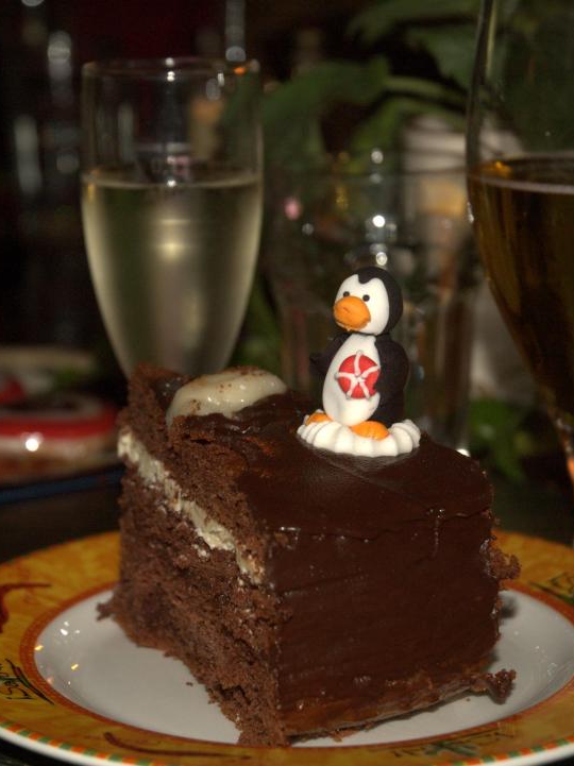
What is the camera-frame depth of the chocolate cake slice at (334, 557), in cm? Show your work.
Edge pixels: (119, 560), (515, 560)
Actual size across the line of sight ≈ 10.6 cm
Apparent size = 515 - 119 = 396 px
Focal length ≈ 2300 px
Distance = focal length · actual size / apparent size = 2300 · 10.6 / 396 = 61.6 cm
